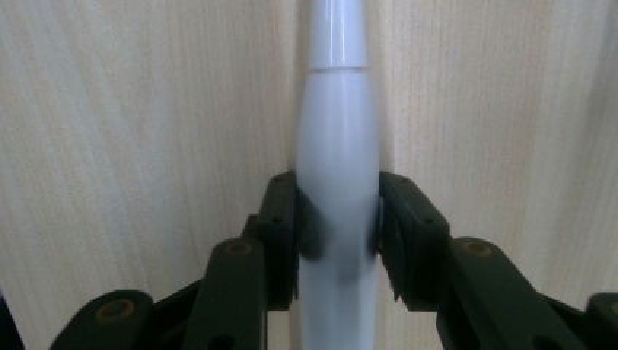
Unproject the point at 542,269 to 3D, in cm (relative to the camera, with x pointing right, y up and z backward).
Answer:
(9.8, -4.0, -13.2)

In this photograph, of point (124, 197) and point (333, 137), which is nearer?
point (333, 137)

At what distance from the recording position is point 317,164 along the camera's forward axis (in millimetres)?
85

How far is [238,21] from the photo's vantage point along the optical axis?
0.314ft

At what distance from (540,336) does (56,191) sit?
14.2 cm

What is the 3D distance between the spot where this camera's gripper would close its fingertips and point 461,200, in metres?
0.050

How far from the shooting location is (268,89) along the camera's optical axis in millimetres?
103

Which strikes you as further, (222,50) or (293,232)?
(222,50)

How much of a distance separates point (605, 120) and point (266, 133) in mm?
119

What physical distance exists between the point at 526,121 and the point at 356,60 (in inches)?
2.85

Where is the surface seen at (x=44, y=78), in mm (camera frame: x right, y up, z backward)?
(-84, 31, -100)

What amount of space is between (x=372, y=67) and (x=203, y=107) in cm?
5.5

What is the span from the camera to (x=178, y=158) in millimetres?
109

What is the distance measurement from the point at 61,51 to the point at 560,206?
18.3 centimetres

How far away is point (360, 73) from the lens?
3.16 inches

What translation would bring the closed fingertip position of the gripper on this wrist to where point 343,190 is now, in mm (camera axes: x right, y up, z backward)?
(0, 2, 28)

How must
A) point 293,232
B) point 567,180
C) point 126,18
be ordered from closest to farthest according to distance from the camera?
point 293,232 → point 126,18 → point 567,180

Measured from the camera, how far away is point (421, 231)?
0.232 ft

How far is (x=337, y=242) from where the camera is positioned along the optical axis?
0.088 metres

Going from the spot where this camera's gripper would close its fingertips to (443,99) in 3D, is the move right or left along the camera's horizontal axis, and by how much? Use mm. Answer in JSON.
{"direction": "right", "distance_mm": 37}

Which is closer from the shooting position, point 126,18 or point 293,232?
point 293,232

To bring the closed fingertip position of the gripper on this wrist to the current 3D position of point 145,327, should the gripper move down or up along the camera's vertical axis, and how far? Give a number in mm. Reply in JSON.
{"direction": "down", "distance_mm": 20}

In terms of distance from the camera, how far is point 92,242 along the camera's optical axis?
11.9cm

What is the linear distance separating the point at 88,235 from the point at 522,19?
167mm

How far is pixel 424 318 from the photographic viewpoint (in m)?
0.142

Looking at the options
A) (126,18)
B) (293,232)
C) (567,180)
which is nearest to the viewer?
(293,232)

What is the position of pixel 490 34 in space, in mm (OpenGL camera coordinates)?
(58, 45, -100)
